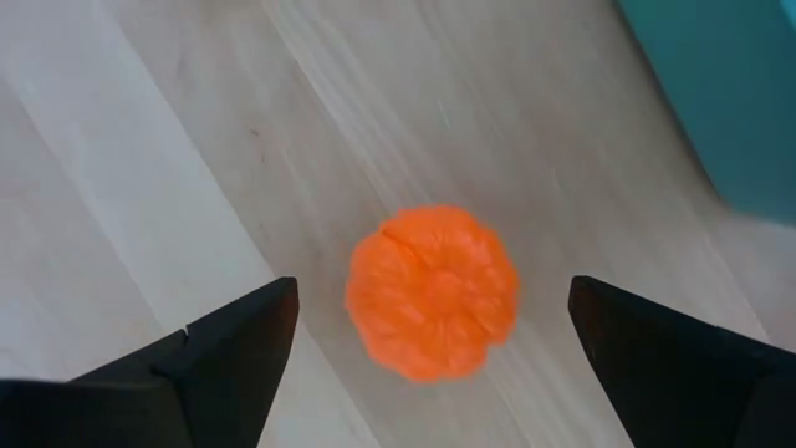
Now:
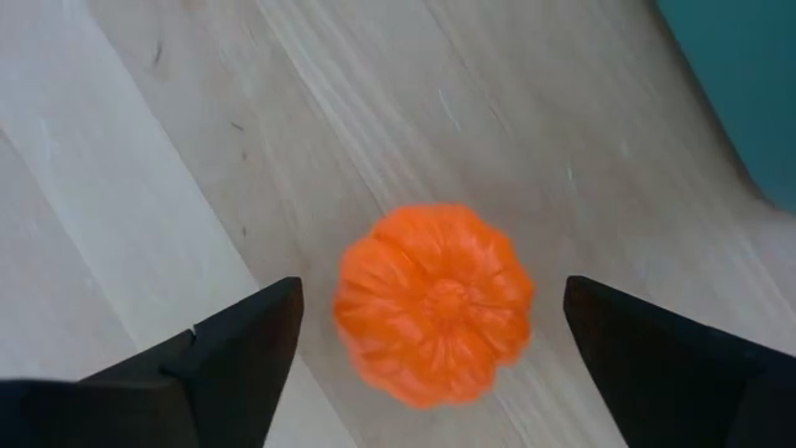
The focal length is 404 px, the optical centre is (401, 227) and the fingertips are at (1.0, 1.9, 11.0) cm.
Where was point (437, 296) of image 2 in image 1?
[437, 286]
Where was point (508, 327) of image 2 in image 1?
[496, 313]
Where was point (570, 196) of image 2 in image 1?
[553, 196]
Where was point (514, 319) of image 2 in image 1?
[501, 305]
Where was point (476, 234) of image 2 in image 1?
[470, 232]
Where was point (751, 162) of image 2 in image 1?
[709, 168]
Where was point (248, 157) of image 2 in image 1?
[266, 160]
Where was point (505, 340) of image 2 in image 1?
[494, 323]
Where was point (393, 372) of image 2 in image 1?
[398, 352]
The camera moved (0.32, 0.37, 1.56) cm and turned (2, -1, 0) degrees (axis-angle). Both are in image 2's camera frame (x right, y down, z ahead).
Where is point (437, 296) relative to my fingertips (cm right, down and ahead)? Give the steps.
Same point in image 1: (437, 286)
Lens distortion: small
With the camera's turn undone = (437, 286) rotated by (-2, 1, 0) degrees = (444, 301)
Parallax in x = 444 - 437 = 7 px, too small to triangulate
Estimated depth ~ 9.1 cm
Right of the camera = (x - centre x) * depth / focal length = (437 - 401) * 9.1 / 404 = 0.8 cm
Down from the camera = (y - centre y) * depth / focal length = (296 - 227) * 9.1 / 404 = 1.6 cm
From the fingertips = (right, down, depth) - fingertips = (0.8, 1.6, 9.1) - (1.0, 1.9, 11.0) = (-0.2, -0.3, -1.9) cm
Would closing now pinch that exact spot? yes
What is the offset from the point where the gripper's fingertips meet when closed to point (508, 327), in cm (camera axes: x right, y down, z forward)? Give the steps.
Same point in image 1: (496, 313)
Lens distortion: small
With the camera's turn undone = (496, 313) rotated by (-2, 1, 0) degrees = (504, 328)
Parallax in x = 504 - 508 = -4 px, too small to triangulate
Estimated depth ~ 9.5 cm
Right of the camera = (x - centre x) * depth / focal length = (508 - 401) * 9.5 / 404 = 2.5 cm
Down from the camera = (y - centre y) * depth / focal length = (327 - 227) * 9.5 / 404 = 2.4 cm
From the fingertips = (right, down, depth) - fingertips = (2.5, 2.4, 9.5) - (1.0, 1.9, 11.0) = (1.5, 0.5, -1.5) cm
Would closing now pinch that exact spot? yes
